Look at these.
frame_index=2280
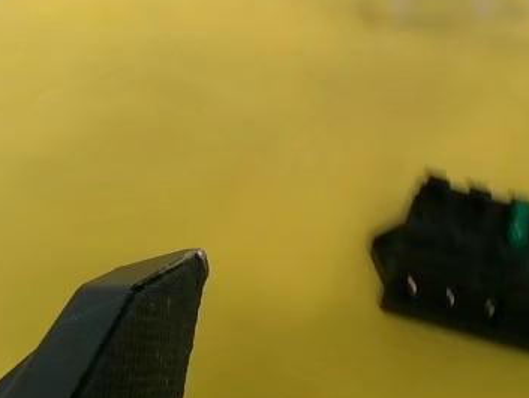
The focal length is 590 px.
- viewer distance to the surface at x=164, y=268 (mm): 88
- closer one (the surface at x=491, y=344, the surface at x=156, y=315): surface at x=156, y=315
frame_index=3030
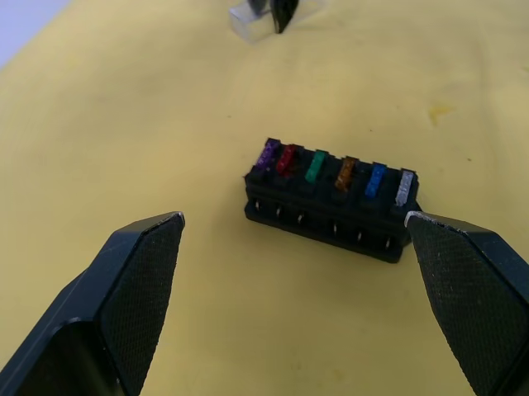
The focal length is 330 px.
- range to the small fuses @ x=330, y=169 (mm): 181
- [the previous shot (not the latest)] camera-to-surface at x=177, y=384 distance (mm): 89
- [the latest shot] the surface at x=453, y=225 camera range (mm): 81
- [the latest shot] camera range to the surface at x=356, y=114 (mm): 242
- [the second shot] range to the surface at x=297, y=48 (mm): 291
